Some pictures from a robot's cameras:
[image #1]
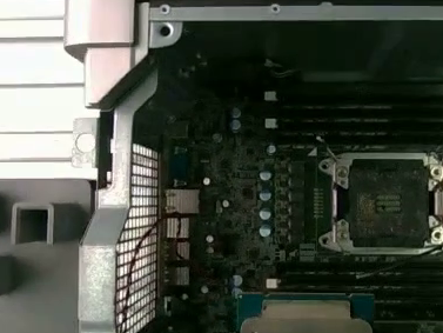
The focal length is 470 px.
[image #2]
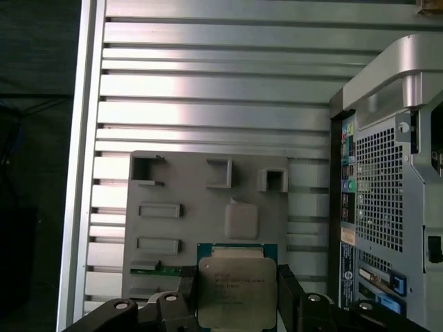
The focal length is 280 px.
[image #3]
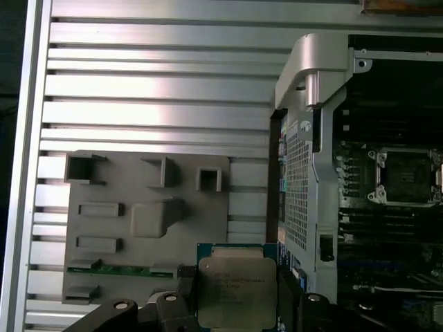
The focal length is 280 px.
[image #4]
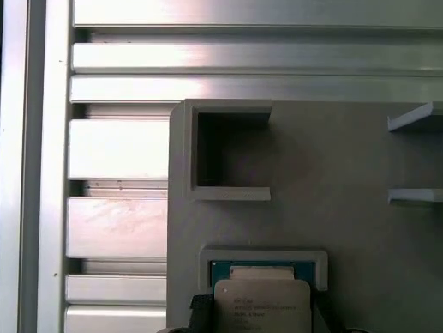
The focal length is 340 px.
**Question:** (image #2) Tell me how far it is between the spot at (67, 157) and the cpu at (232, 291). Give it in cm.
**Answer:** 136.6 centimeters.

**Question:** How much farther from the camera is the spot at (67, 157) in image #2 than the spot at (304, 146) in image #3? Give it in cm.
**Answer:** 104.4 centimeters.

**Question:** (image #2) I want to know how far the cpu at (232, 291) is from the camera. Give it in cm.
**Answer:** 14.8 centimeters.

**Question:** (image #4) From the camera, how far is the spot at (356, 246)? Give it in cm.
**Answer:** 16.0 centimeters.

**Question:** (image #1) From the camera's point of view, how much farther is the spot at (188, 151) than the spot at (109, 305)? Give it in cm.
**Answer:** 15.2 centimeters.

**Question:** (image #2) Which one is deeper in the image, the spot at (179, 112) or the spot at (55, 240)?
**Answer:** The spot at (55, 240).

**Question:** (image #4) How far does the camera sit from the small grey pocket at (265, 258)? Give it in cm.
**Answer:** 15.2 centimeters.

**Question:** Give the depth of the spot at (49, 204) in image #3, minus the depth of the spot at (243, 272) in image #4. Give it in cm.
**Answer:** 23.4 centimeters.

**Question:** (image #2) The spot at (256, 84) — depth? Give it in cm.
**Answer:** 38.9 centimeters.

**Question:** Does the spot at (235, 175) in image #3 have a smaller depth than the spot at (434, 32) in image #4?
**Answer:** No.

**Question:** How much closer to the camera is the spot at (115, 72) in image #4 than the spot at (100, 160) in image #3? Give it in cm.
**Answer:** 19.3 centimeters.

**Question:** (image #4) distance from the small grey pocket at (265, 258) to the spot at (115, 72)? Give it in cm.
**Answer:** 12.1 centimeters.

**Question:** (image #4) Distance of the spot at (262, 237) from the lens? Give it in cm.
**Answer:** 16.3 centimeters.

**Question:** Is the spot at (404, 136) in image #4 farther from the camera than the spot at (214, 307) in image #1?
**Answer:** No.

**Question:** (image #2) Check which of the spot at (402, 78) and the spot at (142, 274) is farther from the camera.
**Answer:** The spot at (142, 274).

